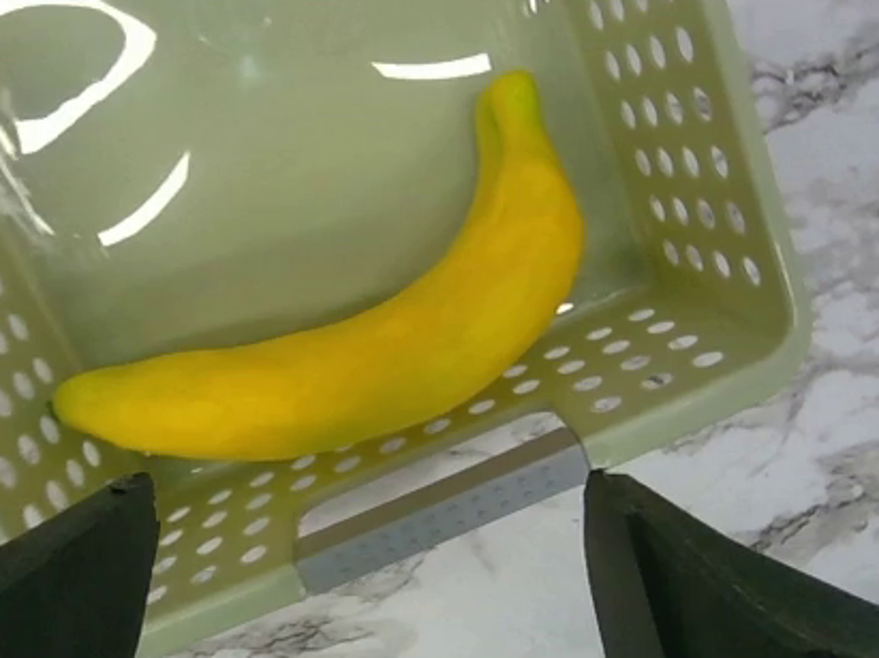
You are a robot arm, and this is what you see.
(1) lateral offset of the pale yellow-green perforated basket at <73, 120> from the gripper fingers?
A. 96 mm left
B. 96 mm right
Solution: A
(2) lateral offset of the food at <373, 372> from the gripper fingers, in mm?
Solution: 2 mm left
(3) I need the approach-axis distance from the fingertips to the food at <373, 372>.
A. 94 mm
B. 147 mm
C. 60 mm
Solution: C
